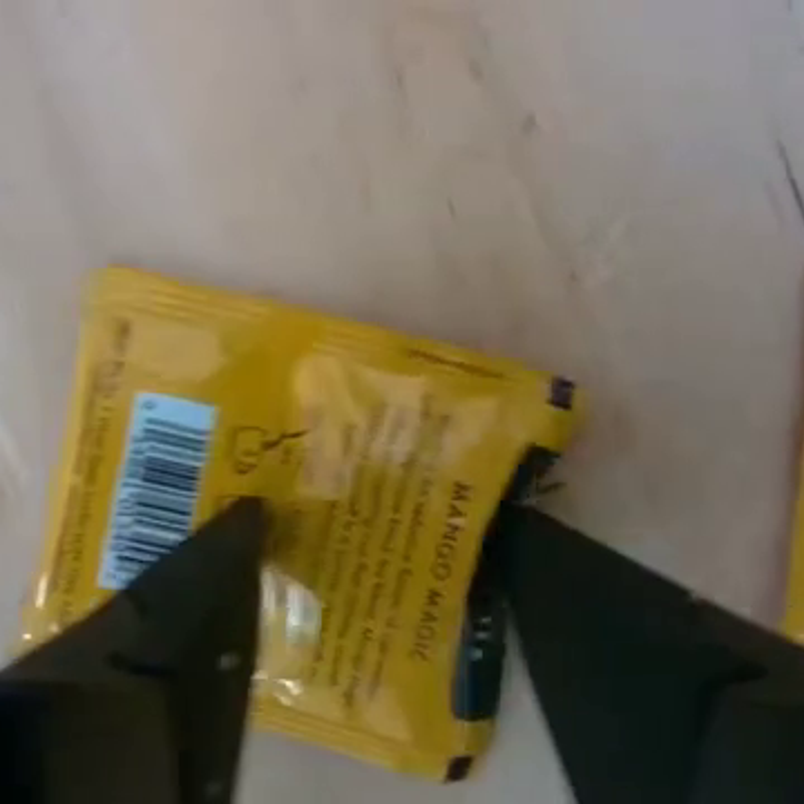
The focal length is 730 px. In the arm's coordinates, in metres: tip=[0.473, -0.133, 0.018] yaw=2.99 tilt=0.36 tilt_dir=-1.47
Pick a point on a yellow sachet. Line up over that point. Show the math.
Yellow sachet: at (269, 400)
Where the gripper would land: (395, 535)
Gap right in the picture ≈ -0.018 m
Gap up in the picture ≈ 0.020 m
Picture right, in the arm's axes = (cos(yaw), sin(yaw)) = (cos(2.99), sin(2.99)) = (-0.989, 0.151)
Picture up, in the arm's axes = (-sin(yaw), cos(yaw)) = (-0.151, -0.989)
Move = gap right * picture right + gap up * picture up = -0.018 * (-0.989, 0.151) + 0.020 * (-0.151, -0.989) = (0.015, -0.022) m
New position = tip + move = (0.473, -0.133) + (0.015, -0.022) = (0.488, -0.155) m
Distance to move = sqrt(0.015^2 + (-0.022)^2) = 0.027 m
Lined up to begin with (within 0.02 m)? 0.027 >= 0.02, so no
